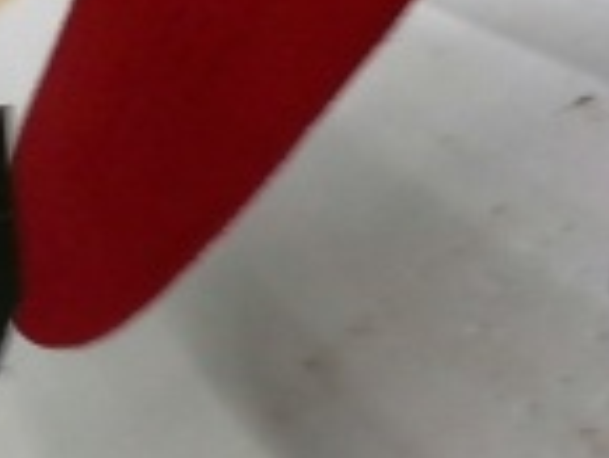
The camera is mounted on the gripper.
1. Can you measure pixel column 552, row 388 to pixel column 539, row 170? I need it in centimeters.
8
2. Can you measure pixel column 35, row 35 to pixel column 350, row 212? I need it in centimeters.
24
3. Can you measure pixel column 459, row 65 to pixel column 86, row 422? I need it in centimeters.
17
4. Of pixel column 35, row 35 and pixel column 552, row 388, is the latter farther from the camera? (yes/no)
No
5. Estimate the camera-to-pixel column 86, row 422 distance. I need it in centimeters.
27
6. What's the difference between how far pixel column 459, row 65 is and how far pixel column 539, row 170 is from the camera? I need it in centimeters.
5
